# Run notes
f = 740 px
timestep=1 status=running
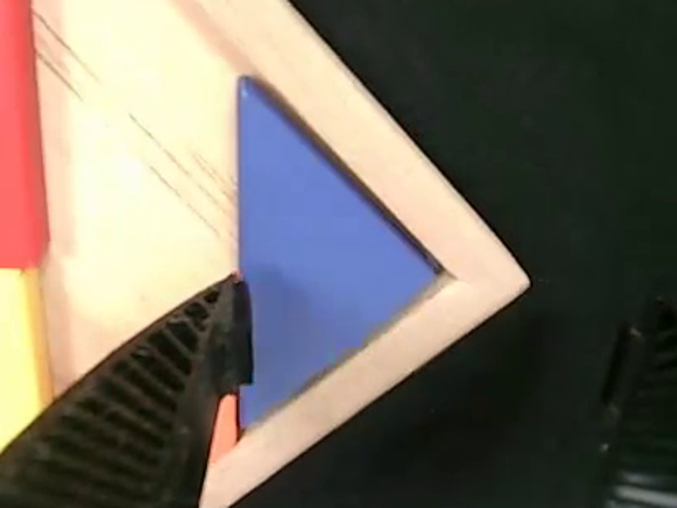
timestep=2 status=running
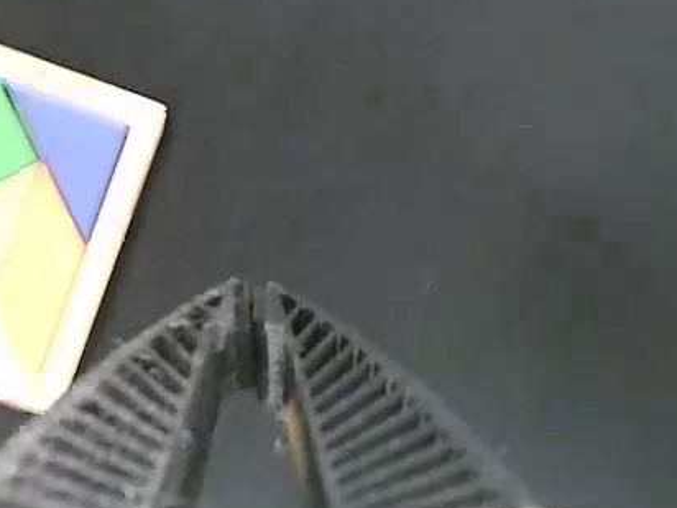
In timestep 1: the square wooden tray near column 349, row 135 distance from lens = 125 millimetres.
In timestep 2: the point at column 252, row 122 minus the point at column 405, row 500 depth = 202 millimetres.
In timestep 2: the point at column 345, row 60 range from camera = 295 millimetres.
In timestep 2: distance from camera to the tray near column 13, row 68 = 275 millimetres.
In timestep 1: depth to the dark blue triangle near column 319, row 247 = 133 millimetres.
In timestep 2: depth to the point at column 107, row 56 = 281 millimetres.
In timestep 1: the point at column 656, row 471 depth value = 91 millimetres.
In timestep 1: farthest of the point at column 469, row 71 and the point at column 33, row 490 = The point at column 469, row 71.
